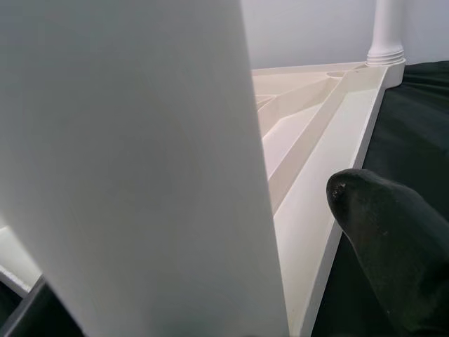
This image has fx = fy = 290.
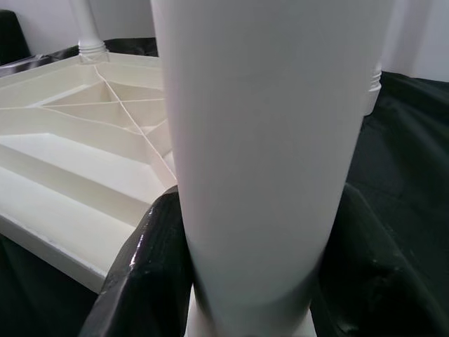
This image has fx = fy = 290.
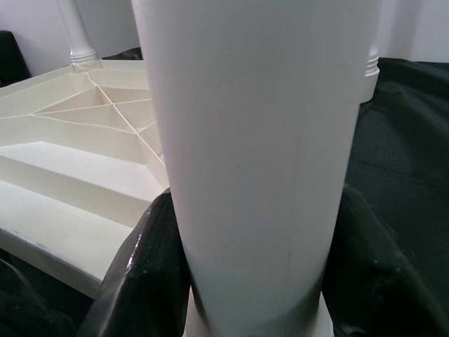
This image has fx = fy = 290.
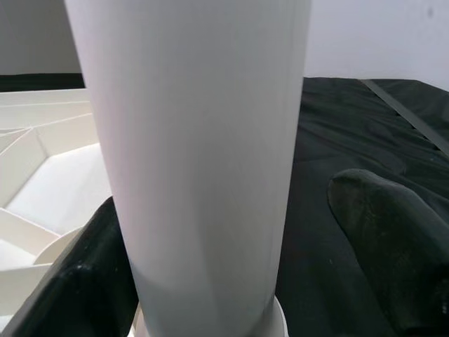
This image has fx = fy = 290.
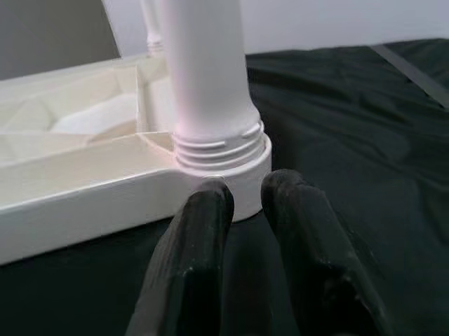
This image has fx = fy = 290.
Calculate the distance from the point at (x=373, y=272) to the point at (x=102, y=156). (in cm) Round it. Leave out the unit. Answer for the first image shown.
7

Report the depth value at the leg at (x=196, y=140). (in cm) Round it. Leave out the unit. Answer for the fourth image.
5

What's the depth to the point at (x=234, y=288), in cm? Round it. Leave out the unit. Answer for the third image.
6

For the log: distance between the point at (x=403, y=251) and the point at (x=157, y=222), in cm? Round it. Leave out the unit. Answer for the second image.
5

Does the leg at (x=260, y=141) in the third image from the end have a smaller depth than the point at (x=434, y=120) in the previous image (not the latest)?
Yep

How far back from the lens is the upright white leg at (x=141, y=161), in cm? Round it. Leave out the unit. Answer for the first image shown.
5

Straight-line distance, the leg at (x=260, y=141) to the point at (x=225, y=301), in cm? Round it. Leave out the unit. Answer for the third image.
4

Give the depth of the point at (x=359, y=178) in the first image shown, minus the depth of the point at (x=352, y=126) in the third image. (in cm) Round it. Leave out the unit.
3

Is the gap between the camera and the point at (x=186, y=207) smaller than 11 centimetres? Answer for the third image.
Yep

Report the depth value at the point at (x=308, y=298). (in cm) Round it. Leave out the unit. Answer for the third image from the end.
6

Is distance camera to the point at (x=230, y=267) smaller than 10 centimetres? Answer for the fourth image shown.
Yep

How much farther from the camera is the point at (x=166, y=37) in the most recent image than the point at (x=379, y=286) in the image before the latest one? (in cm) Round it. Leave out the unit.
5

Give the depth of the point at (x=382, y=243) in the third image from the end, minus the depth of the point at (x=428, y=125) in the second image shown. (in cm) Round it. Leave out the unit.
-26

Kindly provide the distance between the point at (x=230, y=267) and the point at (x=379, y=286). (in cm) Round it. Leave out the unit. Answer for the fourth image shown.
4

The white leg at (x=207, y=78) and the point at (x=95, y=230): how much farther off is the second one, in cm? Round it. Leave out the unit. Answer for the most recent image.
4

